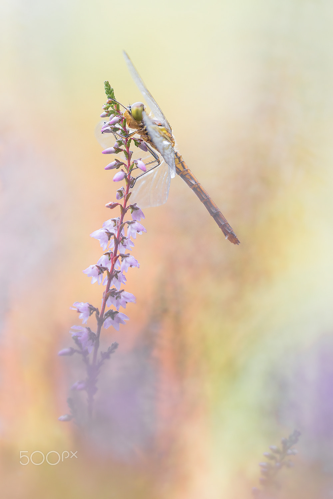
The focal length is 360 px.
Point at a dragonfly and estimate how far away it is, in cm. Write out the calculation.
Pixel: (172, 158)
Endpoints: (123, 52), (235, 244)
Size in pixels = √((235 - 123)² + (244 - 52)²) = 222 px
Real size ≈ 7.1 cm
Distance = focal length · real size / size in pixels = 360 · 7.1 / 222 = 11.5 cm
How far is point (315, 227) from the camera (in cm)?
15.7
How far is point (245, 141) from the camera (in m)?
0.161
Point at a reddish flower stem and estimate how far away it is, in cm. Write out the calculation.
Pixel: (92, 367)
Endpoints: (89, 424), (124, 120)
Size in pixels = √((124 - 89)² + (424 - 120)²) = 306 px
Real size ≈ 8.7 cm
Distance = focal length · real size / size in pixels = 360 · 8.7 / 306 = 10.2 cm
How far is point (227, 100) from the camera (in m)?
0.163
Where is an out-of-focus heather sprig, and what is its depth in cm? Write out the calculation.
Pixel: (108, 263)
Endpoints: (88, 423), (108, 83)
Size in pixels = √((108 - 88)² + (423 - 83)²) = 341 px
Real size ≈ 9.5 cm
Distance = focal length · real size / size in pixels = 360 · 9.5 / 341 = 10.0 cm
